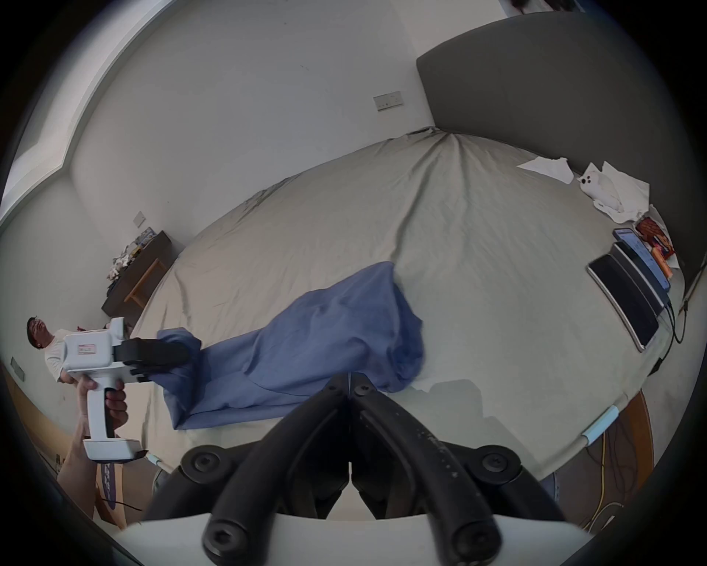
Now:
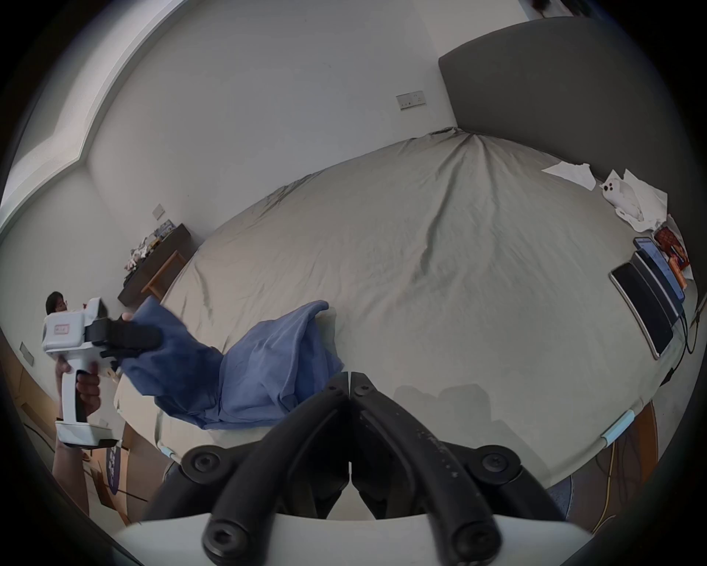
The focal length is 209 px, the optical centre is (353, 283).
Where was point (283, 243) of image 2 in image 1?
[258, 248]
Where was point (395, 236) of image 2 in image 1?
[365, 237]
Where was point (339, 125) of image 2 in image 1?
[316, 128]
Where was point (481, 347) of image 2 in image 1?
[448, 347]
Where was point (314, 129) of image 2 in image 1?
[292, 132]
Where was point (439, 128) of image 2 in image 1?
[416, 128]
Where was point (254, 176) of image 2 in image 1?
[233, 181]
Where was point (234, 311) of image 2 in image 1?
[211, 318]
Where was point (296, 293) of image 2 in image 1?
[268, 298]
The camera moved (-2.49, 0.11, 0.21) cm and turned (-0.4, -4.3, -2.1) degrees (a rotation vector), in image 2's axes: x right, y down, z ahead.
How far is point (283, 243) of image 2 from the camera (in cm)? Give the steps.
Match in image 1: (258, 248)
Lens distortion: too large to triangulate
Depth ≈ 58.6 cm
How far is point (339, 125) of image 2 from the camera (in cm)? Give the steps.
Match in image 1: (316, 128)
Lens distortion: too large to triangulate
Depth ≈ 105.1 cm
